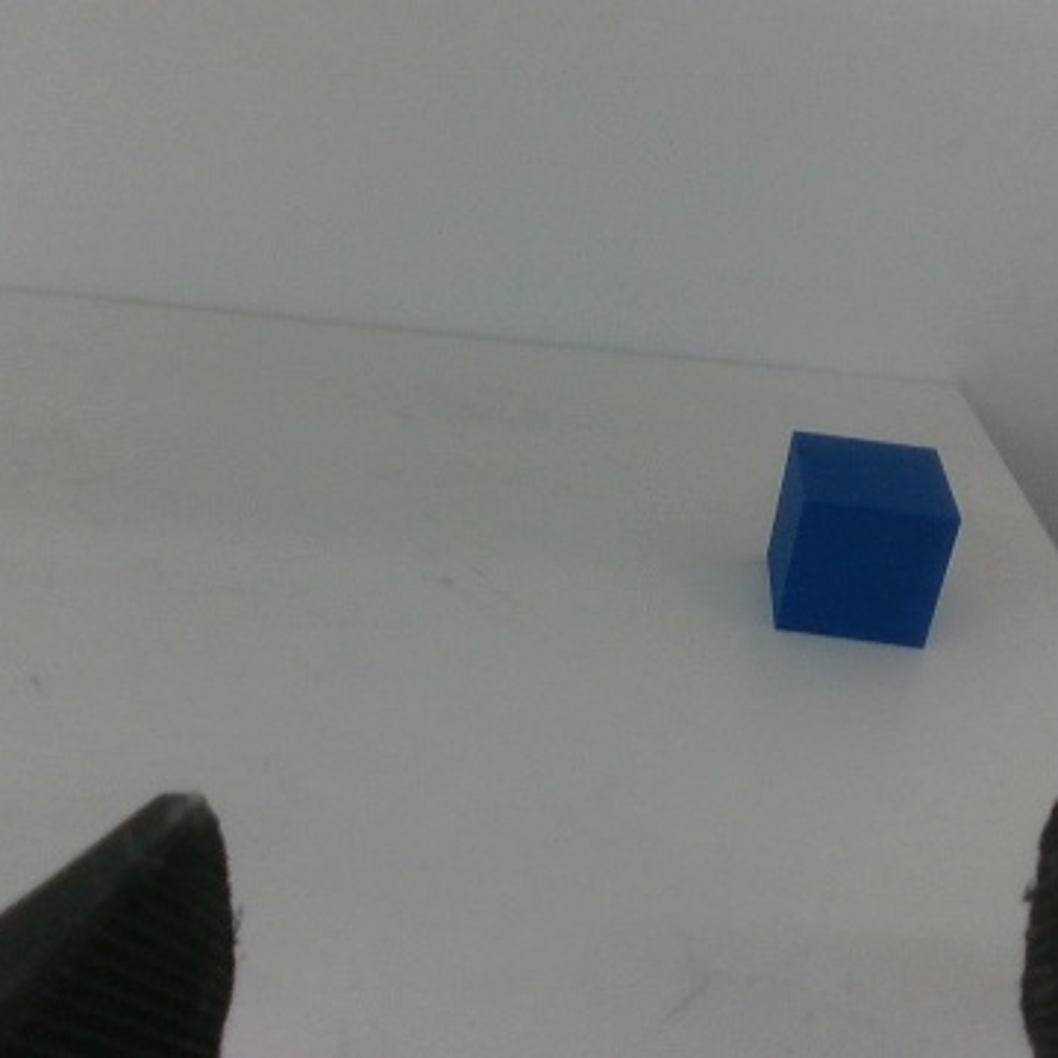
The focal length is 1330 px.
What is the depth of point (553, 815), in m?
0.36
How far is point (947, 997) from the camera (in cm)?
32.6
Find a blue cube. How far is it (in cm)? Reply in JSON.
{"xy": [862, 536], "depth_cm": 43.2}
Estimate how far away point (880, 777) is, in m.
0.40
